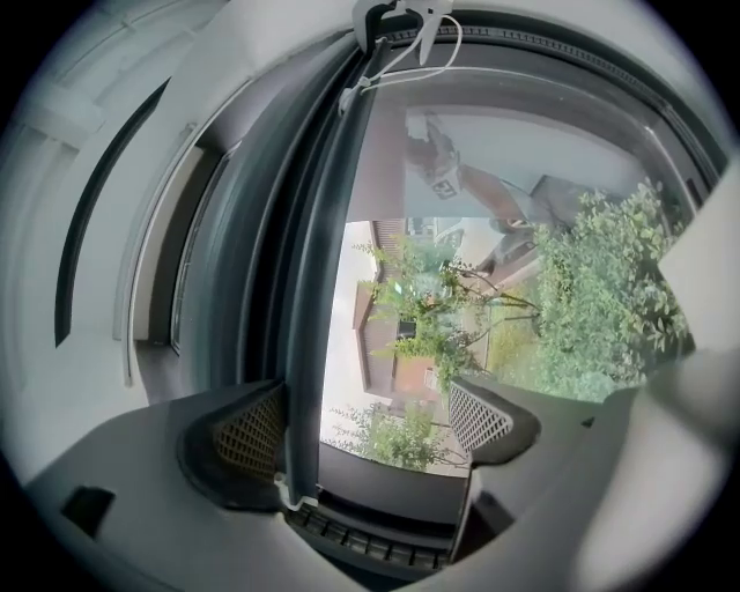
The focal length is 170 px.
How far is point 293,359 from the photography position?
72mm

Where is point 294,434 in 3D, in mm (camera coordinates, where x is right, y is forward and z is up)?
(-38, 68, -68)

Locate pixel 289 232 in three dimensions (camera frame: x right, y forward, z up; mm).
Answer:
(-43, 83, 33)

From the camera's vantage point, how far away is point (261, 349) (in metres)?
0.07

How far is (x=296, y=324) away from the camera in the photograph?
0.07m

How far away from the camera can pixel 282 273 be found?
0.08 meters

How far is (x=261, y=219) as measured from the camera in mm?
76

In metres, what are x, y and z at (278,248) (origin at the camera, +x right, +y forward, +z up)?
(-0.048, 0.081, 0.024)

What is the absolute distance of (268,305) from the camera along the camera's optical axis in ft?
0.26

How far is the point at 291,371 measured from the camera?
0.235ft

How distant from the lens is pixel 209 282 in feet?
0.22

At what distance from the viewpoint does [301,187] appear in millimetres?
86
